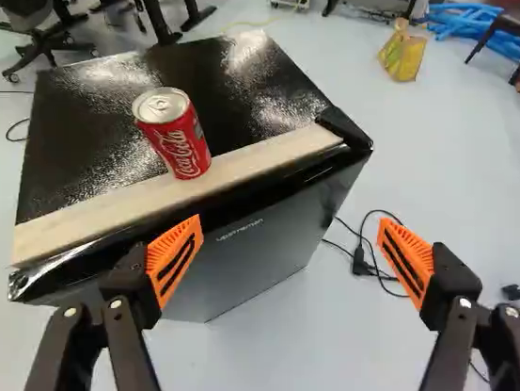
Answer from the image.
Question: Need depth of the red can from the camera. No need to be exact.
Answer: 23cm or so.

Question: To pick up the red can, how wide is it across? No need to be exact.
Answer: About 5cm across.

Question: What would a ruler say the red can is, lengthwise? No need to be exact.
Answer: Around 11cm long.

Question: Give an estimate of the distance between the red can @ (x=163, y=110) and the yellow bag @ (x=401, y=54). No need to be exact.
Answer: Best guess: 208cm.

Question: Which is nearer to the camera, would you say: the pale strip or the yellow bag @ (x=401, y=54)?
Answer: The pale strip is the nearer one.

